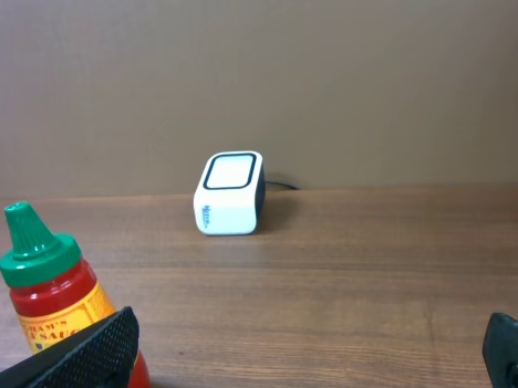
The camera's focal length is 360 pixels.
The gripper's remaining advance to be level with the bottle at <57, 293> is 9 centimeters.
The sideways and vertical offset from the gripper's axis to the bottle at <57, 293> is 15 centimeters to the left and 7 centimeters down.
